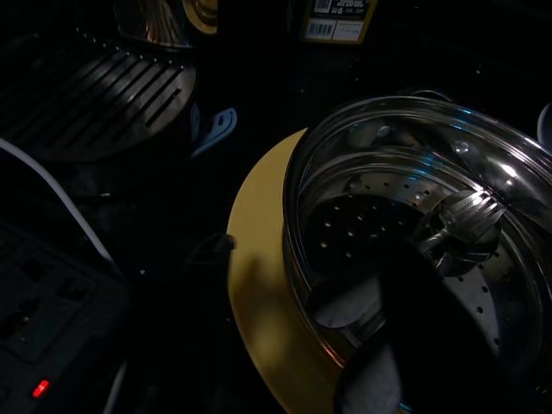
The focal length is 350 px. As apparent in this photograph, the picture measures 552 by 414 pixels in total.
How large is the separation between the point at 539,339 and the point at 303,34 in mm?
306

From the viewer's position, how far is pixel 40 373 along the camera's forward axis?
5.14 inches

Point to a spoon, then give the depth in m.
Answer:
(461, 228), 0.204 m

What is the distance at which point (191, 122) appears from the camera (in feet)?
0.773

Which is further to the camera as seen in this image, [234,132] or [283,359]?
[234,132]

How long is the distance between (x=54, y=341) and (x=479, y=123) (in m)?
0.251

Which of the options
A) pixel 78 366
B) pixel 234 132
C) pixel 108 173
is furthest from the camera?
pixel 234 132

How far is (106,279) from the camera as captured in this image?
0.508ft

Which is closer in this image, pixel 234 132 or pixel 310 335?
pixel 310 335

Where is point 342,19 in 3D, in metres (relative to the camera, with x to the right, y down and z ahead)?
(0.061, -0.174, 0.332)

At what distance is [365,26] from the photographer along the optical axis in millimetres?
341

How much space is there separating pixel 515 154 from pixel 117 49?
0.897 ft

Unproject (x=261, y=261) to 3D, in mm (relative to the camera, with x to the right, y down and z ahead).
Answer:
(-9, 31, 185)

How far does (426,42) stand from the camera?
0.372 m

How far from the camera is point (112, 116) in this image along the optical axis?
0.215 meters

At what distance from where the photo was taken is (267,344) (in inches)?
6.31

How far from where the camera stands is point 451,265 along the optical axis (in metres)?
0.212

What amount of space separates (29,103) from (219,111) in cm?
12.1
